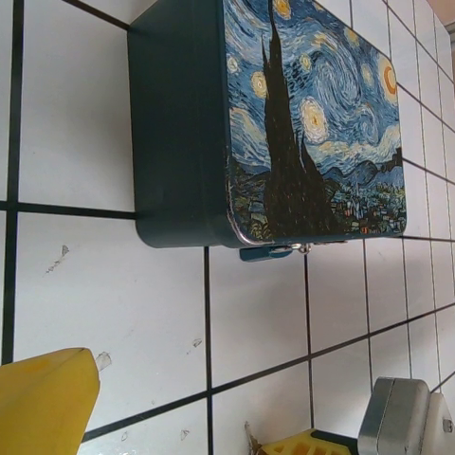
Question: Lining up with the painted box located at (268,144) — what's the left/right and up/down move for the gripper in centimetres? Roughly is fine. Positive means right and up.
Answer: [-1, 3]

